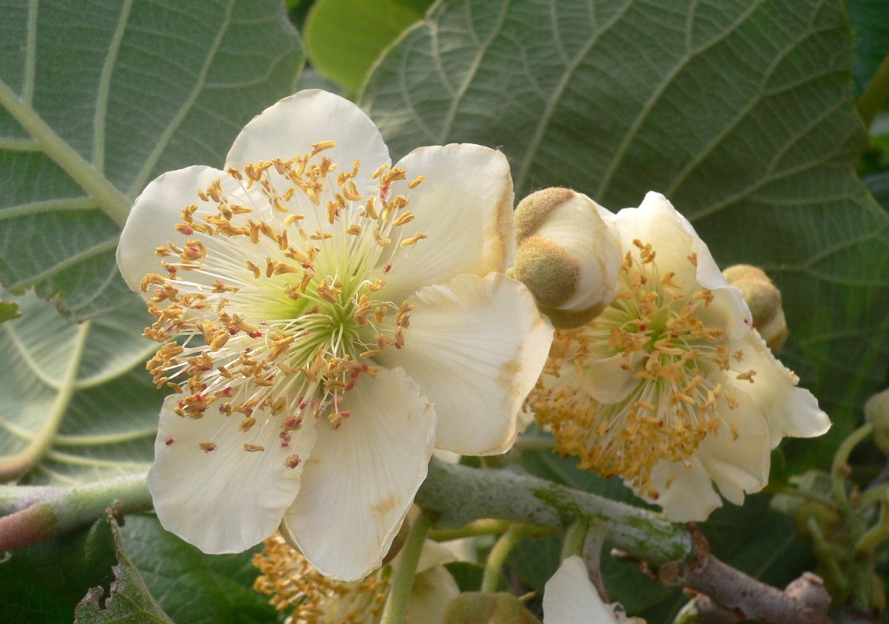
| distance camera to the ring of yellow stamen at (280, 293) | 16.5 cm |
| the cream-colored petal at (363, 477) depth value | 15.1 cm |
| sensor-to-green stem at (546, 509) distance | 16.4 cm |
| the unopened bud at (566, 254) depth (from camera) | 14.8 cm |
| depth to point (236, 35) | 19.2 cm |
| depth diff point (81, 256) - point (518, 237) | 3.4 cm |
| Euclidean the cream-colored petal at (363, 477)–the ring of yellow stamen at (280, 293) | 2.7 cm |
